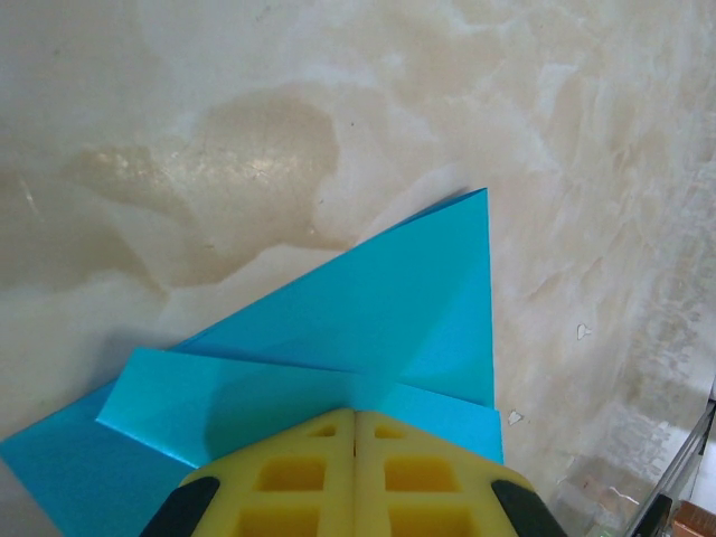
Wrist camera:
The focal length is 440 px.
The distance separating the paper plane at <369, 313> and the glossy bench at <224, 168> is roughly 4.2 centimetres.
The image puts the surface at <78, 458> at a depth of 6.0 centimetres.
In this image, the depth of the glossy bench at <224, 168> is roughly 6.4 centimetres.
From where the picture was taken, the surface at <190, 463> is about 7.1 centimetres away.
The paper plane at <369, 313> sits 9.0 centimetres from the camera.
